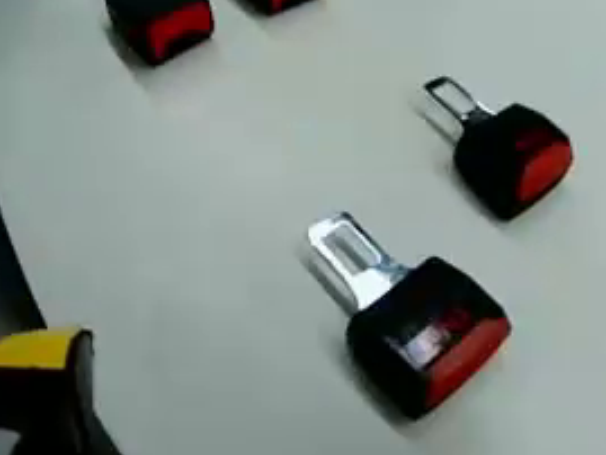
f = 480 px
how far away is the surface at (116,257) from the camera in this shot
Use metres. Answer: approx. 0.206 metres
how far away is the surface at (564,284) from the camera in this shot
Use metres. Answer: approx. 0.201 metres
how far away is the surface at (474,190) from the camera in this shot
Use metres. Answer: approx. 0.228 metres
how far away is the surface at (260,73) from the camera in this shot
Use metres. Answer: approx. 0.268 metres
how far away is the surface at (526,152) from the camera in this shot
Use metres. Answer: approx. 0.200 metres
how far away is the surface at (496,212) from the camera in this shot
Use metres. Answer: approx. 0.219 metres
